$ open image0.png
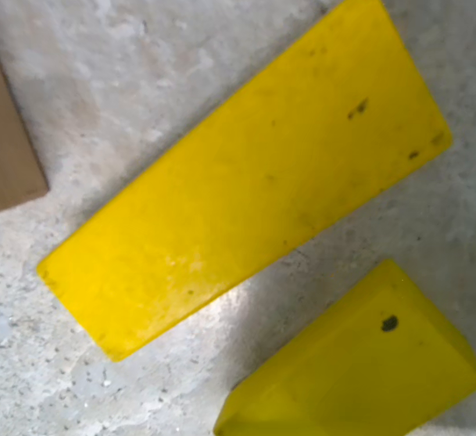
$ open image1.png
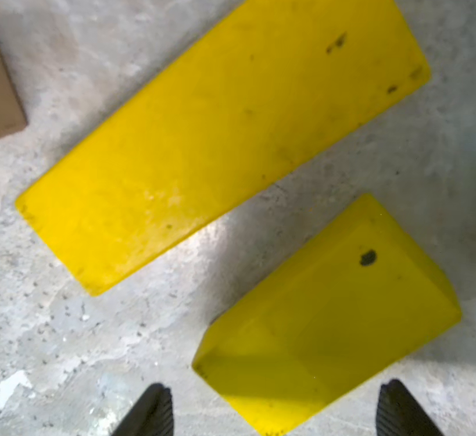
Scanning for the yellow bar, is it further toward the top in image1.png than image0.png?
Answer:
yes
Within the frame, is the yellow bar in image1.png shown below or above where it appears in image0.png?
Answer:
above
